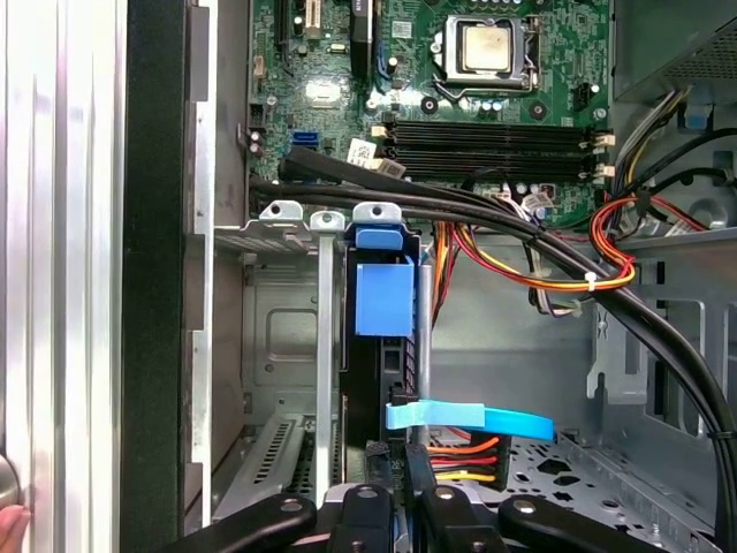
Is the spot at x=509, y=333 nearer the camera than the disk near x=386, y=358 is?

No

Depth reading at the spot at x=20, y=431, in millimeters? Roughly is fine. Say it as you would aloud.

Three hundred fifteen millimetres

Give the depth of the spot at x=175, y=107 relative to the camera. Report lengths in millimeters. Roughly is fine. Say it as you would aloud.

One hundred forty-six millimetres

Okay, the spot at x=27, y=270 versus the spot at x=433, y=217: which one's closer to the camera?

The spot at x=433, y=217

